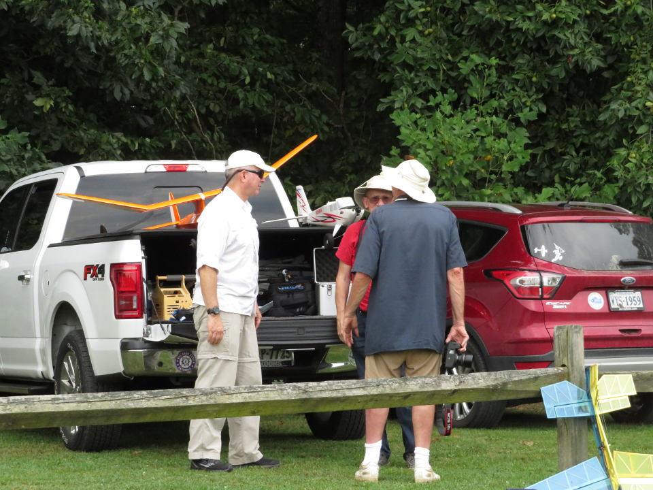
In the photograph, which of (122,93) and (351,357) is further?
(122,93)

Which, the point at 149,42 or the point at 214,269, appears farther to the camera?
the point at 149,42

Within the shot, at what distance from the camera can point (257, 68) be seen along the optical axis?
1174 inches

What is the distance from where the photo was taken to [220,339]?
12687 mm

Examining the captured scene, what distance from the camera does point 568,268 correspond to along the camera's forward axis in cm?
1612

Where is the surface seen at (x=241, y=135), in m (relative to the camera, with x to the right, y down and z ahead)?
(-1.23, -1.57, 32.25)

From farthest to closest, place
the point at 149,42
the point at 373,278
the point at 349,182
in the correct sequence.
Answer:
the point at 349,182 → the point at 149,42 → the point at 373,278

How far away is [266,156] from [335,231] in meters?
17.7

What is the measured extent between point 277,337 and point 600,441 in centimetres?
465

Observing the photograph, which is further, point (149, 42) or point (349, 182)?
point (349, 182)

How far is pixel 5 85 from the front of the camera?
24.5m

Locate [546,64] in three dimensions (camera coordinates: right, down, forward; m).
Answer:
(2.50, -2.05, 25.44)

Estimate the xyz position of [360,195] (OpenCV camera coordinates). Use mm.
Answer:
(215, -309, 14008)

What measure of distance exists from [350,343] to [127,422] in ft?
14.6

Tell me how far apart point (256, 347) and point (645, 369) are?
13.2 feet

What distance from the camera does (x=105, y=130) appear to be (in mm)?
25781

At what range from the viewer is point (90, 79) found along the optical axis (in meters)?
25.5

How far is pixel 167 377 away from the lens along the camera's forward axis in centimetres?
1375

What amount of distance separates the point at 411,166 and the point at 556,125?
45.6 feet

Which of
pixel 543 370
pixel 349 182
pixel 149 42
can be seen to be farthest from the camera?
pixel 349 182

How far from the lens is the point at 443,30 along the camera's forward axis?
85.4 feet

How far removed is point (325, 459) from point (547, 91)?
12097 mm

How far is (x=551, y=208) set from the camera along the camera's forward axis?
1727 cm
